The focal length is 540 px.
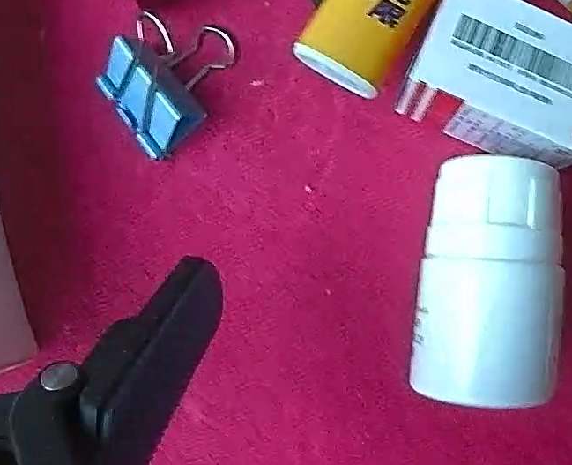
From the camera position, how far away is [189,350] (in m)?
0.103

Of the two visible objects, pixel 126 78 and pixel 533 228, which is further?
pixel 126 78

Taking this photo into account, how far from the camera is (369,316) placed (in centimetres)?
14.9

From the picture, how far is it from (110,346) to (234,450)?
7.8 cm

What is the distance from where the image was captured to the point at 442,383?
0.377ft

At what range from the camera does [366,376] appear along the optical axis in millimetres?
149

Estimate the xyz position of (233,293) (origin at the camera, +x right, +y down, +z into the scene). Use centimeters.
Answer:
(-1.5, 1.7, 15.3)

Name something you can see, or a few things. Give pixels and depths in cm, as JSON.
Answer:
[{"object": "white barcode box", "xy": [513, 69], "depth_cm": 11.6}, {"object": "white pill bottle", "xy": [491, 281], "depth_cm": 11.3}, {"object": "blue binder clip", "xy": [152, 95], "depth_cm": 14.4}]

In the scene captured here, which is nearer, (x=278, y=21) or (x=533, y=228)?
(x=533, y=228)

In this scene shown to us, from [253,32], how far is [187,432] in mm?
120

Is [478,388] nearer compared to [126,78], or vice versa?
[478,388]

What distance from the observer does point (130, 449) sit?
0.264 feet

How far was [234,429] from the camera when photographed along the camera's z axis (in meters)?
0.152

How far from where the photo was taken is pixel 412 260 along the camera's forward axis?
14.9 cm

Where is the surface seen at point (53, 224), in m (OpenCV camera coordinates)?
(-0.073, 0.001, 0.159)

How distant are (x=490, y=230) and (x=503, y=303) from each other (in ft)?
0.055

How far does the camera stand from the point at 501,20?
117mm

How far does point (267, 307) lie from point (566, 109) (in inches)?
3.74
